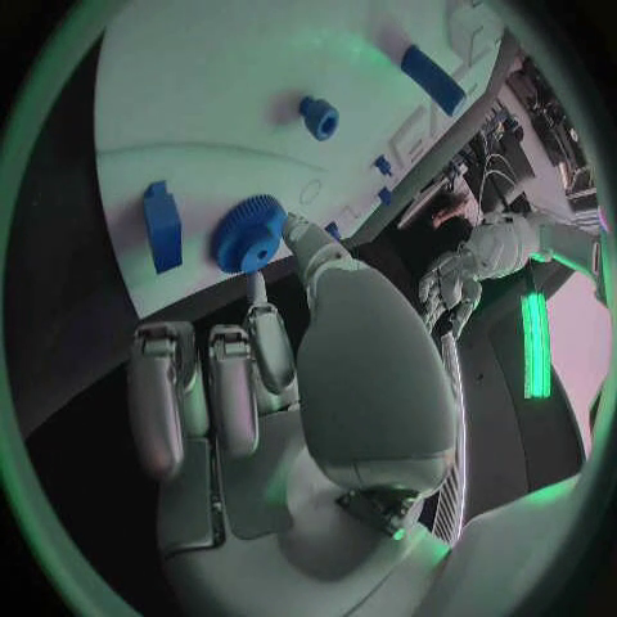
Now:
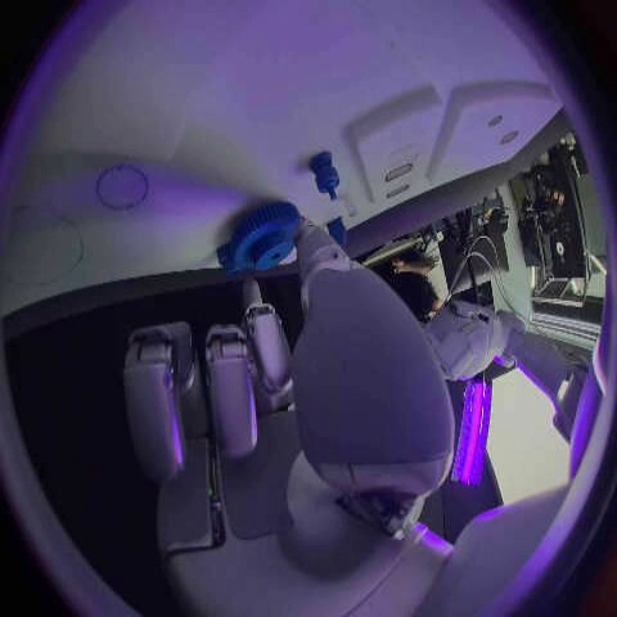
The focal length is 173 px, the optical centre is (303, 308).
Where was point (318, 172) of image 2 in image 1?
[380, 166]
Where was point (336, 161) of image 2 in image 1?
[385, 156]
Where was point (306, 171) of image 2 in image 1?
[373, 167]
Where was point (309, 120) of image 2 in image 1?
[377, 145]
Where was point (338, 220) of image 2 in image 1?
[384, 189]
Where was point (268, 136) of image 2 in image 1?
[363, 157]
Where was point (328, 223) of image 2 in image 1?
[379, 193]
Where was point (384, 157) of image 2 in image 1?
[407, 144]
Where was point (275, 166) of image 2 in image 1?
[362, 169]
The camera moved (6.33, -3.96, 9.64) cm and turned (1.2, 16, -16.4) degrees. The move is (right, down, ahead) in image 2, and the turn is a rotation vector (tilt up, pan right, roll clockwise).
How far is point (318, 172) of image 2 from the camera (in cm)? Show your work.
Match in image 1: (380, 166)
Lens distortion: too large to triangulate
Depth by eye ≈ 8.8 cm
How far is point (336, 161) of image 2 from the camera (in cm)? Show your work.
Match in image 1: (385, 156)
Lens distortion: too large to triangulate
Depth by eye ≈ 9.2 cm
